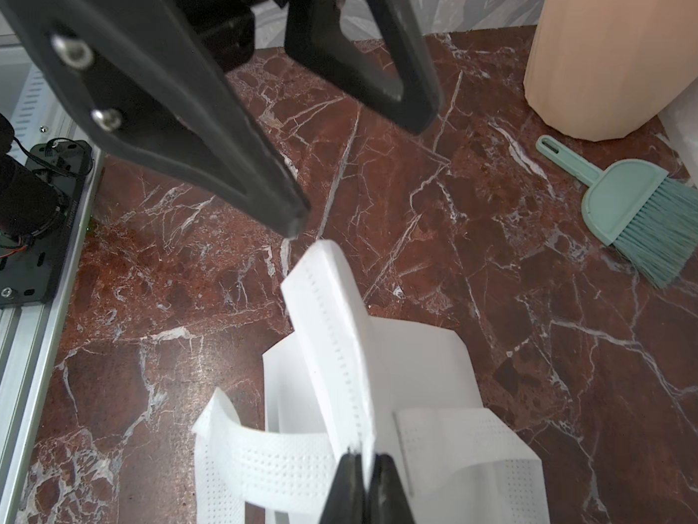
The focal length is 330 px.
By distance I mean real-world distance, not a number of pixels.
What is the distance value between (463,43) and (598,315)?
0.388m

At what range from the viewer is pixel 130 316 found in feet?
1.151

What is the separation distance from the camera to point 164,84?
77 millimetres

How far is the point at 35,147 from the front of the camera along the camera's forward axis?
0.435 meters

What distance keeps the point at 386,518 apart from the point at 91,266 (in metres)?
0.424

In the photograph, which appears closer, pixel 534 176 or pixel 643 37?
pixel 643 37

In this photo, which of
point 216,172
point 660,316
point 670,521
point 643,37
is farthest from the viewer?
point 660,316

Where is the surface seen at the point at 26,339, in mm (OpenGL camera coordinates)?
(-321, -72, -347)

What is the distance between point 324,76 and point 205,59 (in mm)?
77

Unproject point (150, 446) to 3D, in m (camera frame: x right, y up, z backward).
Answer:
(-0.176, -0.153, -0.301)

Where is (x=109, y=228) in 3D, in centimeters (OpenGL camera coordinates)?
(-27.0, 3.5, -39.5)

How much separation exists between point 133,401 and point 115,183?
0.245 m

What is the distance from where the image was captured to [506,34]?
1.605 ft

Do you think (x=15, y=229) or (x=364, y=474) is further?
(x=15, y=229)

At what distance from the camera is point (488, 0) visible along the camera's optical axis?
531mm

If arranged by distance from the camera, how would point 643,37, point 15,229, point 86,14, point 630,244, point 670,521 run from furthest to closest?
1. point 15,229
2. point 630,244
3. point 643,37
4. point 670,521
5. point 86,14

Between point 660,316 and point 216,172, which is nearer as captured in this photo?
point 216,172

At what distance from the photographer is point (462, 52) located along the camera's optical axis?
0.480 m

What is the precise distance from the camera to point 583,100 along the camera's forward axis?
1.185ft

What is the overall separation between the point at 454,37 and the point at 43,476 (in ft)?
2.184

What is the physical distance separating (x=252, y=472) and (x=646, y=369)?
1.187ft

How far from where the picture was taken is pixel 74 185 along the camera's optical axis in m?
0.408

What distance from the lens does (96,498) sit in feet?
0.943
